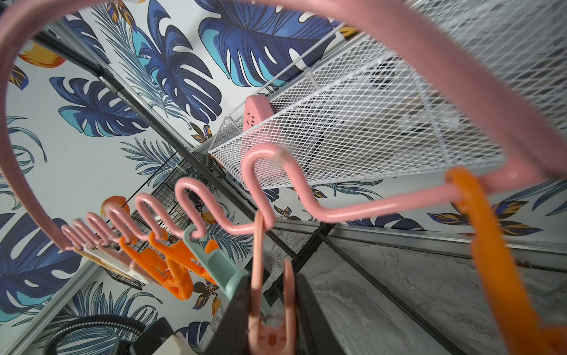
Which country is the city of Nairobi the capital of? Nairobi is the capital of Kenya.
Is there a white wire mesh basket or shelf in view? Yes, there is a white mesh basket or shelf in the upper right.
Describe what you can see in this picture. A pink plastic hanger with a wavy bar and orange, pink and pale green clips fills the foreground, with a white mesh basket, dark rods and leaf-patterned wallpaper behind it.
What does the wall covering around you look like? It is white with a tropical pattern of large blue leaves and some orange and yellow details.
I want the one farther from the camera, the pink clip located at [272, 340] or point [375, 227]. point [375, 227]
